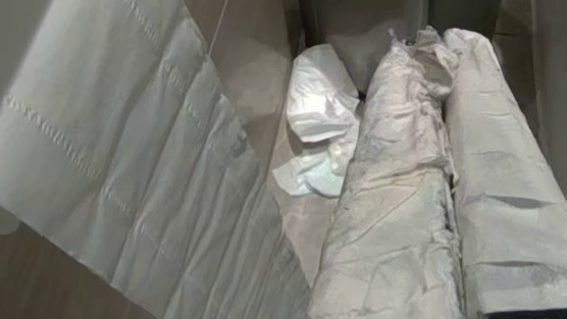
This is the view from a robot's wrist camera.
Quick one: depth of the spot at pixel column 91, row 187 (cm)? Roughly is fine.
~22cm
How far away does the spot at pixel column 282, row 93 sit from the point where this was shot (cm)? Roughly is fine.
~88cm
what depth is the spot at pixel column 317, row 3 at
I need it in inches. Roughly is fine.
~31in
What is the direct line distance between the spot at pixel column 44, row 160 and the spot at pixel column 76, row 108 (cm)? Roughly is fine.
~2cm
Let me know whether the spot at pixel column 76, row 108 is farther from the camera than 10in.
nope
